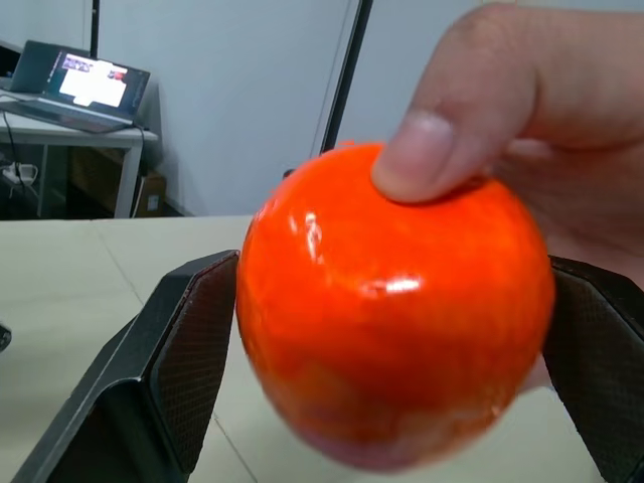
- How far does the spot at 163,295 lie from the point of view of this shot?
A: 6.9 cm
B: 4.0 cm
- A
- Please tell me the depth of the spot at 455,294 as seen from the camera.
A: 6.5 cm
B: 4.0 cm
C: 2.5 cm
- A
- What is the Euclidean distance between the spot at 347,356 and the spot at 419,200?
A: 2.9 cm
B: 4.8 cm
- A
